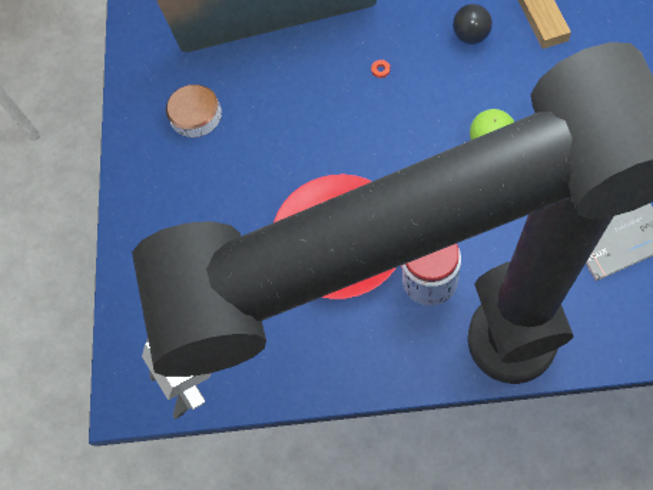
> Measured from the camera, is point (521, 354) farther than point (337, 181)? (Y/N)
N
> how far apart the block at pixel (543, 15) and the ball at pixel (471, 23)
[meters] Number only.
0.14
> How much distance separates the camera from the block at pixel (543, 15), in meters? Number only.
1.42
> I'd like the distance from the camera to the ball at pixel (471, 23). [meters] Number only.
1.38
